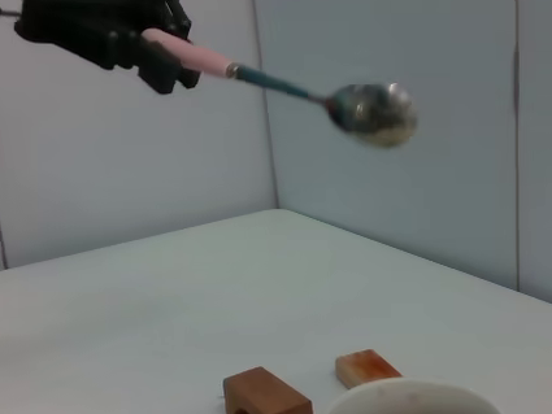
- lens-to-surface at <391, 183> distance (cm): 80
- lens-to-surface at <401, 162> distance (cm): 78
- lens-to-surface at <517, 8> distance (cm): 61
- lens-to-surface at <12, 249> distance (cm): 88
